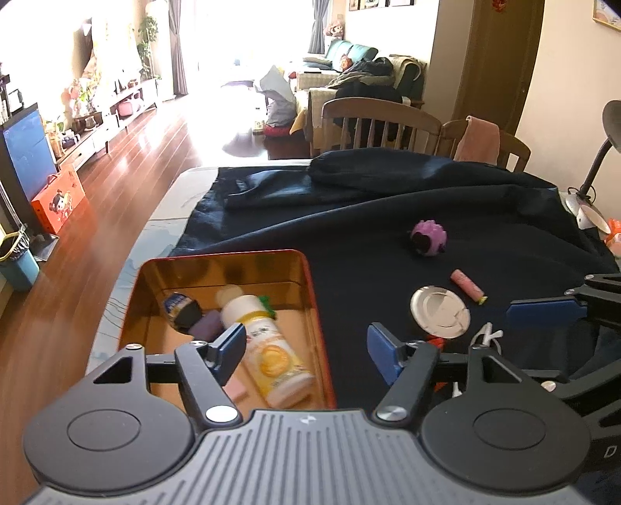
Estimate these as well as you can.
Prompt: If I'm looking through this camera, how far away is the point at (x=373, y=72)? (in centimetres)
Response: 173.1 cm

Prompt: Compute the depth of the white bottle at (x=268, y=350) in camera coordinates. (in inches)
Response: 9.4 in

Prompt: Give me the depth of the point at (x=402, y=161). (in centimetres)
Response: 52.6 cm

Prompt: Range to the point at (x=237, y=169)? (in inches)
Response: 20.9 in

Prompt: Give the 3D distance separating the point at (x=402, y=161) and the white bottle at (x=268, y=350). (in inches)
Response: 17.7 in

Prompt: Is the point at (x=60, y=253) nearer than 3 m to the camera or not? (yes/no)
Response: yes

